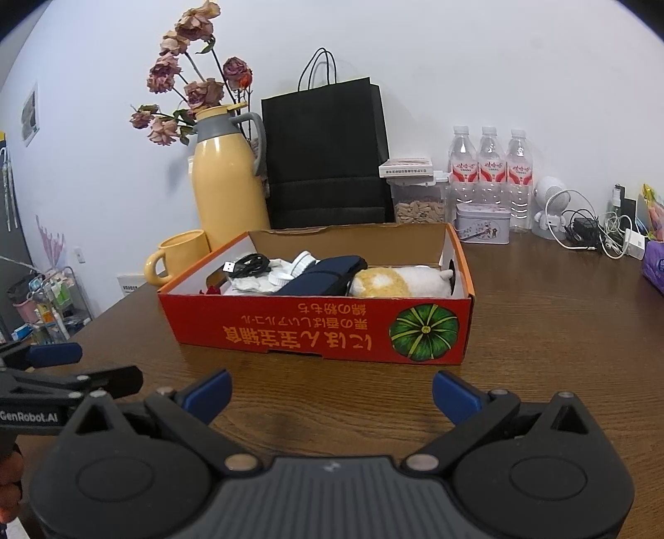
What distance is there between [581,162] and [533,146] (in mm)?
133

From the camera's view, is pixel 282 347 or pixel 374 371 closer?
pixel 374 371

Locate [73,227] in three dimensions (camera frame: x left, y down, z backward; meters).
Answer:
(1.393, -0.384, -1.183)

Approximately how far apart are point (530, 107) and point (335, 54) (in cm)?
45.9

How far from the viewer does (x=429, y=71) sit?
1.685 ft

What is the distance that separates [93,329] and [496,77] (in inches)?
37.09

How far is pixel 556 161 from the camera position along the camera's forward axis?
0.508 meters

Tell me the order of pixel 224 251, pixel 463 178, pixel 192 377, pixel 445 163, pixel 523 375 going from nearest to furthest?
pixel 523 375 → pixel 192 377 → pixel 224 251 → pixel 463 178 → pixel 445 163

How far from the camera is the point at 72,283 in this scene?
52.75 inches

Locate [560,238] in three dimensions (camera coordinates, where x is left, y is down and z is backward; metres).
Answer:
(-0.490, -0.131, -0.523)

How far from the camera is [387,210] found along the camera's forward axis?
1.953 ft

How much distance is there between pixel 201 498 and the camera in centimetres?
4.2

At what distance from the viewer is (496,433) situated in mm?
70

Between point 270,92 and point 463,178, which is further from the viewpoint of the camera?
point 270,92

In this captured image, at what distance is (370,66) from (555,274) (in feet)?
1.884

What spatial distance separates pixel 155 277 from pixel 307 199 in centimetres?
35.2

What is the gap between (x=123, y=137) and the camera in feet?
2.743

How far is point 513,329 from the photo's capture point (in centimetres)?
29.5

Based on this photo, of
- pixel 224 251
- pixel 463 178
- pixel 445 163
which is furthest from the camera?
pixel 445 163

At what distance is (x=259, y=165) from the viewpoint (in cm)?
52.7

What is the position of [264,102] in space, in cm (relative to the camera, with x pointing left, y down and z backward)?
(15.2, -43.5, -56.9)

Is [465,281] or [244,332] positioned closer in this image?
[465,281]

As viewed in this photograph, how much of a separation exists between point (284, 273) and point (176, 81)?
0.813 meters
